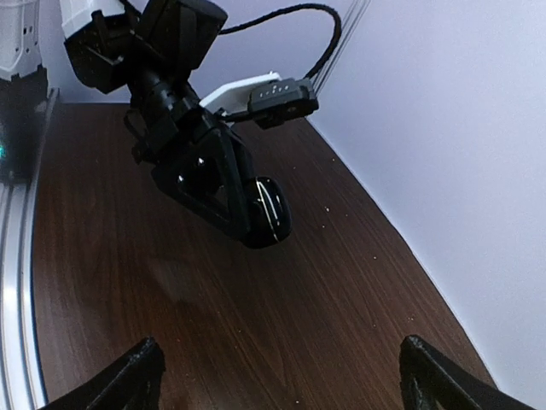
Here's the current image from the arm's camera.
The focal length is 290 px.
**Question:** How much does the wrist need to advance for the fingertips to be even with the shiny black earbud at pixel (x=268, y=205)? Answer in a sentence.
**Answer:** Depth-wise, along the approach, the shiny black earbud at pixel (x=268, y=205) lies in front of the fingers by 0.129 m.

